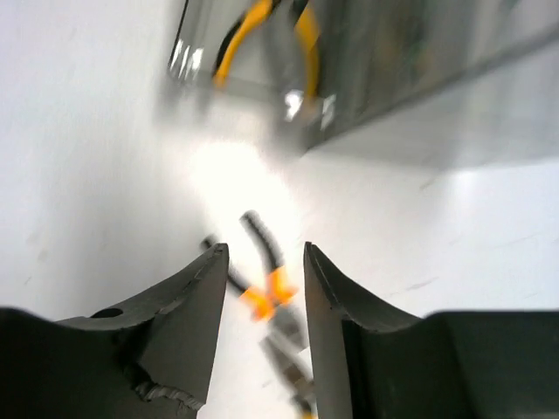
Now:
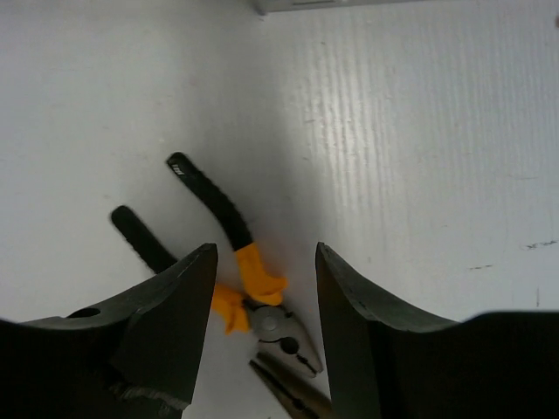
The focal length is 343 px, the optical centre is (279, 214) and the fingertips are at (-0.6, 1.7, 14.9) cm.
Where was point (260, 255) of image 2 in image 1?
[287, 272]
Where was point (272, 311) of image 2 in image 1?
[285, 307]
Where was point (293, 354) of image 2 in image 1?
[292, 335]
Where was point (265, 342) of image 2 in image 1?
[275, 327]
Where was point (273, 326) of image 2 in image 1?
[283, 316]
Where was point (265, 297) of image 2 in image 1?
[284, 297]
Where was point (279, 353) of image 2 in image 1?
[284, 333]
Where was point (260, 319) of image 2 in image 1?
[277, 311]
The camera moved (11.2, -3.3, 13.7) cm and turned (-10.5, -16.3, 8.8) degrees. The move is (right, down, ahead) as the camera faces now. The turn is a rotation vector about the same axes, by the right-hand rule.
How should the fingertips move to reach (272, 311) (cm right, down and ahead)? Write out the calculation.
Match in image 1: (285, 307)
Lens distortion: small
Without the rotation = (285, 307) rotated by (10.5, 16.3, -8.8) degrees = (394, 235)
Shift in x = 394 - 272 = 122 px
Pixels from centre = 394 - 279 = 115 px
Depth = (focal length · move right - pixels from centre · move ahead) / shift = (343 · 11.2 - 115 · 13.7) / 122 = (3841.6 - 1575.5) / 122 = 2266.1 / 122 = 18.6 cm
Right of the camera = (x - centre x) · depth / focal length = (272 - 279) · 18.6 / 343 = -0.4 cm
Down from the camera = (y - centre y) · depth / focal length = (311 - 214) · 18.6 / 343 = 5.3 cm
From the fingertips = (right, down, depth) - fingertips = (-0.4, 5.3, 18.6) - (-0.6, 1.7, 14.9) = (0.2, 3.6, 3.7) cm
Between the fingers? no
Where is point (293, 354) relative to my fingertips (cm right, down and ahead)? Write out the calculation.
Match in image 1: (292, 335)
Lens distortion: small
Without the rotation = (292, 335) rotated by (10.5, 16.3, -8.8) degrees = (405, 262)
Shift in x = 405 - 293 = 112 px
Pixels from centre = 405 - 279 = 126 px
Depth = (focal length · move right - pixels from centre · move ahead) / shift = (343 · 11.2 - 126 · 13.7) / 112 = (3841.6 - 1726.2) / 112 = 2115.4 / 112 = 18.9 cm
Right of the camera = (x - centre x) · depth / focal length = (293 - 279) · 18.9 / 343 = 0.8 cm
Down from the camera = (y - centre y) · depth / focal length = (354 - 214) · 18.9 / 343 = 7.7 cm
From the fingertips = (right, down, depth) - fingertips = (0.8, 7.7, 18.9) - (-0.6, 1.7, 14.9) = (1.4, 6.0, 4.0) cm
Between the fingers? no
